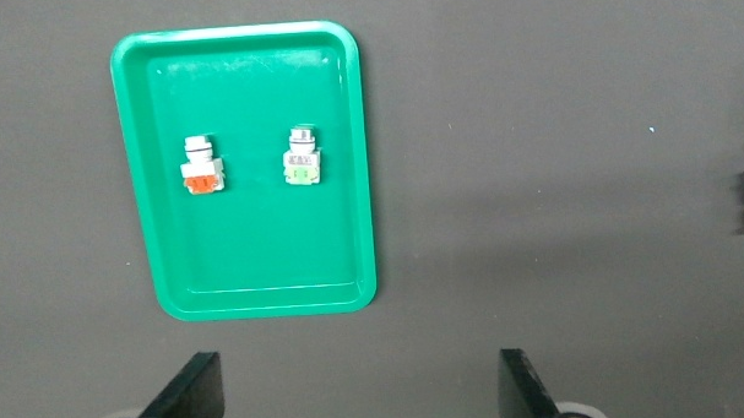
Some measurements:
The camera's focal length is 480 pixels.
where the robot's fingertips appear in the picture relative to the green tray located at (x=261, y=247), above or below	below
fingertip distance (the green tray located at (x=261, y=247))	44.1 cm
